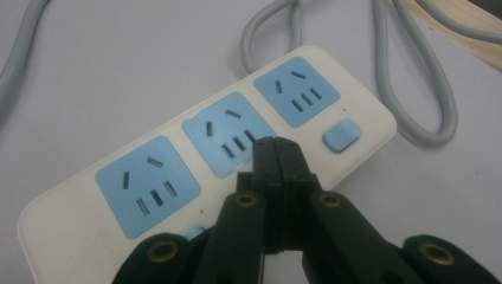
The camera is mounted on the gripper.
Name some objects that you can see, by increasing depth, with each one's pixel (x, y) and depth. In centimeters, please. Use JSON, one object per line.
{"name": "white blue power strip", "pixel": [177, 178], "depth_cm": 11.0}
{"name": "gray cable", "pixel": [246, 59], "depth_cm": 15.8}
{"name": "gray cable", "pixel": [15, 64], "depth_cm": 16.1}
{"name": "gray cable", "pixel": [443, 91], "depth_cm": 16.8}
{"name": "gray cable", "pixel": [436, 13], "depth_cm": 21.5}

